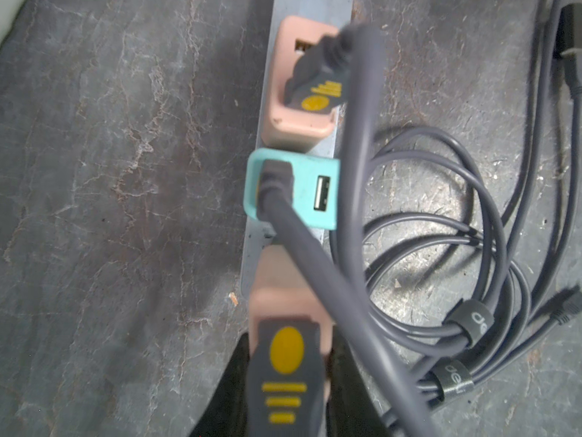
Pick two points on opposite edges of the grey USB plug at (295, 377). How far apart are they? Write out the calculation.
Physical size ~ 2.0 cm
Opposite edges: (246, 377), (326, 377)
Size in pixels = 326 - 246 = 80 px
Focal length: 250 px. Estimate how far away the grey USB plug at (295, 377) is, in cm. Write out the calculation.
Depth = focal length * physical size / size in pixels = 250 * 2.0 / 80 = 6.2 cm
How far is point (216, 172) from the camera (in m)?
0.164
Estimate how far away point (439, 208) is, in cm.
17.3
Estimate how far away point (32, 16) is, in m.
0.156
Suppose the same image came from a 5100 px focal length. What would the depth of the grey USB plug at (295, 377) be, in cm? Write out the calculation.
Depth = focal length * physical size / size in pixels = 5100 * 2.0 / 80 = 127.5 cm
